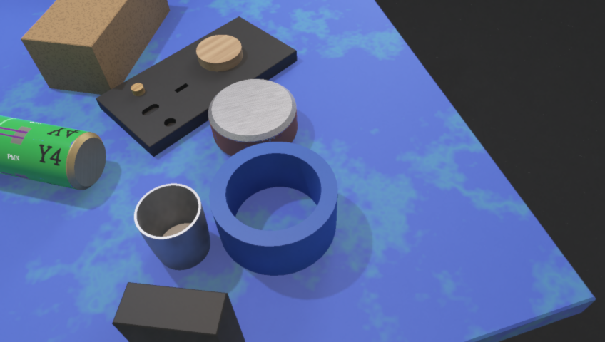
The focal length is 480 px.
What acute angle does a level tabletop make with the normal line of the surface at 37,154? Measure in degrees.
51°

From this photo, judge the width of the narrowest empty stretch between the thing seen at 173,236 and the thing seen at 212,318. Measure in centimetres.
4.8 cm

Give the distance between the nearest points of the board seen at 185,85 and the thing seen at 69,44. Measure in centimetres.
0.5 cm

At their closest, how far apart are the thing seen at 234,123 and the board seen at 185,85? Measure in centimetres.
0.5 cm

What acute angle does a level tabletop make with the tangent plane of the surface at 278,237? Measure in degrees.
0°

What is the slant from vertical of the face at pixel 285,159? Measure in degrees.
0°

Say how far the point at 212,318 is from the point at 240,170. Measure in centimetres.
15.0 cm

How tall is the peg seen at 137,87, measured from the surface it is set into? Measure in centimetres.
0.7 cm

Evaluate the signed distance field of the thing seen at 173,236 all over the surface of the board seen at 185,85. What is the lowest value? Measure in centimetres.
8.6 cm

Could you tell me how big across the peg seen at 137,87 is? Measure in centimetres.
1.3 cm

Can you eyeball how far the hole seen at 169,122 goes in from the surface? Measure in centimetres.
0.7 cm

